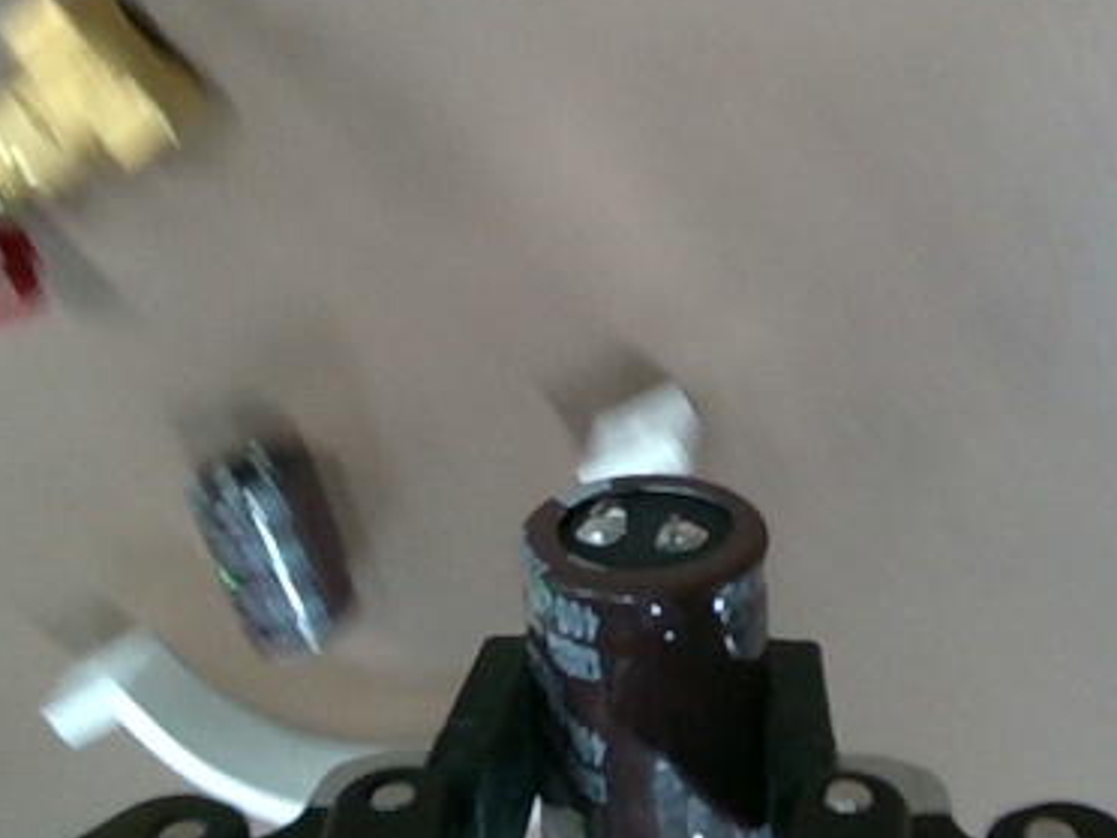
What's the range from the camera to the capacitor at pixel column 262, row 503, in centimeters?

Its depth is about 28.5 centimeters.

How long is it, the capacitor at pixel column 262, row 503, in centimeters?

Probably 5.6 centimeters.

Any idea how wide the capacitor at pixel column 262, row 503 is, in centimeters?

Best guess: 3.1 centimeters.

